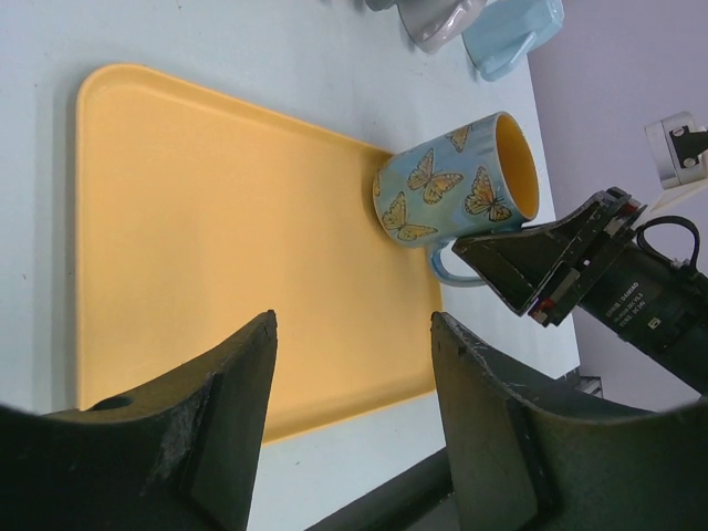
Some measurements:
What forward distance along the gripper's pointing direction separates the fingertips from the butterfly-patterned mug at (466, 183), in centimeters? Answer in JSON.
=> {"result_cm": 16.4}
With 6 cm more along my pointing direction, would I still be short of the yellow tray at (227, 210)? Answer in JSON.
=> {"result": true}
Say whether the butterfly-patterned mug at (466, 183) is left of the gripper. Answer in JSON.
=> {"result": false}
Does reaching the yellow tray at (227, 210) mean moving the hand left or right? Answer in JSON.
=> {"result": "left"}
